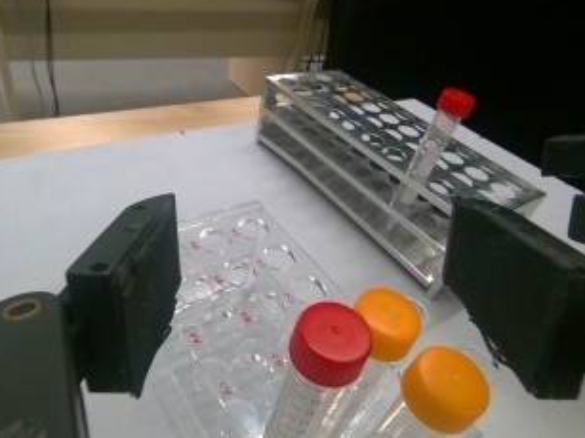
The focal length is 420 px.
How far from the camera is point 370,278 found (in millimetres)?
317

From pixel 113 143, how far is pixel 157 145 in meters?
0.04

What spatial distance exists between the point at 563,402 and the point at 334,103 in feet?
0.92

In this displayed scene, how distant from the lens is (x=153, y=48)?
150.3 cm

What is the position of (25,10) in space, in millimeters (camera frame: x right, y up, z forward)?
(-814, 637, 1208)

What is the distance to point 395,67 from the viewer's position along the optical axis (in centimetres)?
143.9

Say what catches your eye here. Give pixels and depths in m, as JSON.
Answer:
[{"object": "red-capped tube", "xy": [328, 343], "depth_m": 0.106}]

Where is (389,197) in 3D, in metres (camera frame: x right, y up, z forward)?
(0.076, 0.017, 0.329)

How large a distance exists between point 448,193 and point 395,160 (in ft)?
0.16

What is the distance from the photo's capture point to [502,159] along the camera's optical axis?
0.55m

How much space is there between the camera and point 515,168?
52.8cm

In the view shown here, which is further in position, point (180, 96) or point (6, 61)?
point (180, 96)

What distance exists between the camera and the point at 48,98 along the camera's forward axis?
5.749 ft

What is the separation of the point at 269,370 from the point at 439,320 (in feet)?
0.58

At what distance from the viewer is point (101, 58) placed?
142.8 centimetres

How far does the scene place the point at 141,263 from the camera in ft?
0.25

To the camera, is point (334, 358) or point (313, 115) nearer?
point (334, 358)

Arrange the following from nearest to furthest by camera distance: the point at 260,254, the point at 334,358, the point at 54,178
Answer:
the point at 334,358 → the point at 260,254 → the point at 54,178
